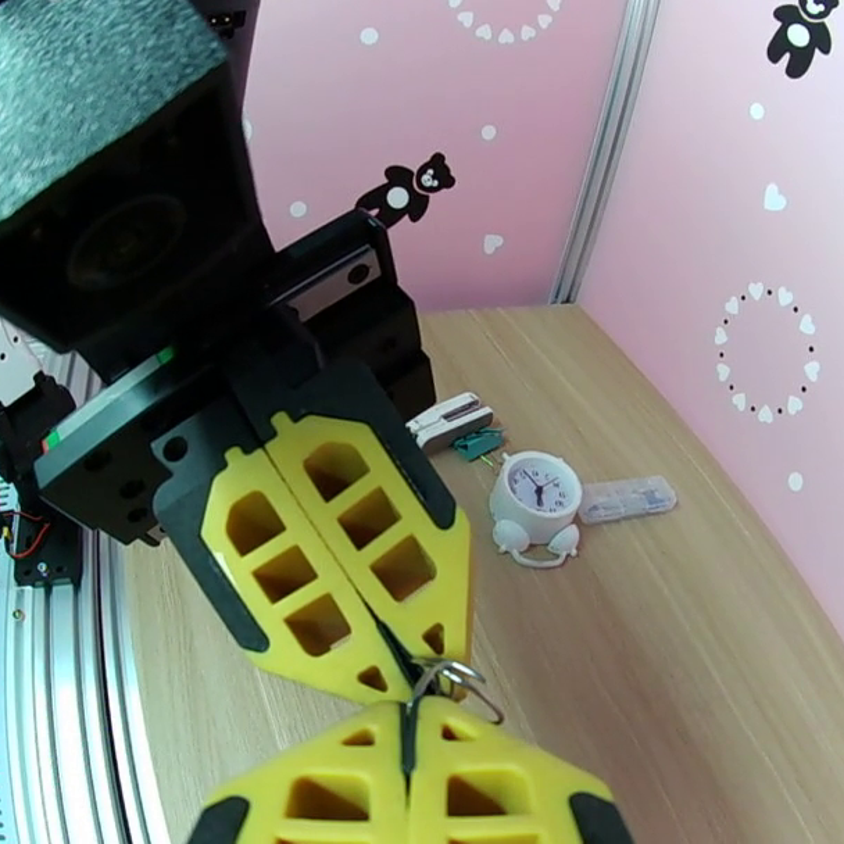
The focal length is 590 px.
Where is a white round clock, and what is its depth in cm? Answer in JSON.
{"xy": [537, 490], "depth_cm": 56.7}
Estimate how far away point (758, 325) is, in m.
0.61
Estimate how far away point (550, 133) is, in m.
0.77
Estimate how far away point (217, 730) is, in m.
0.38
